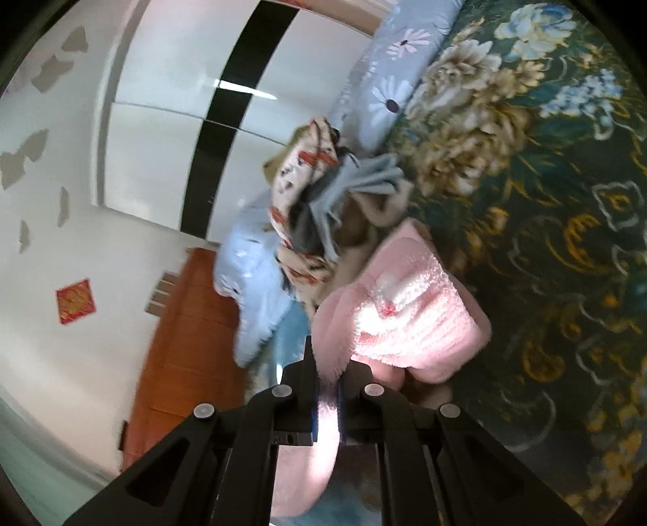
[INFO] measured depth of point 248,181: 176.6 centimeters
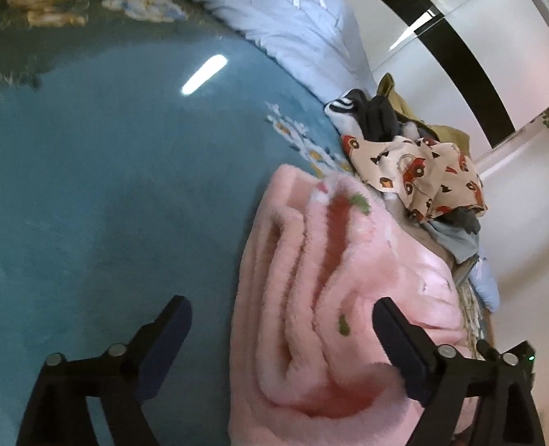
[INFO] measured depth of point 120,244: 13.1 centimeters
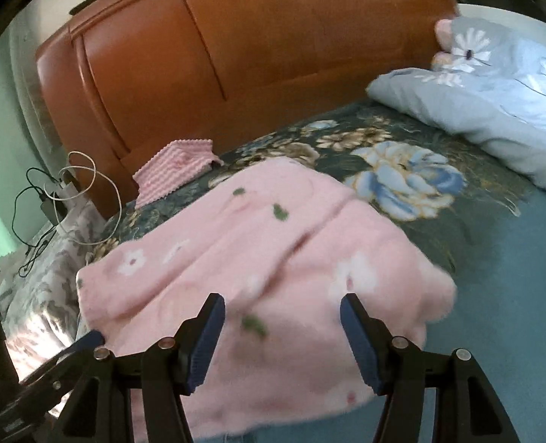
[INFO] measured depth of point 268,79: 48.7 centimeters
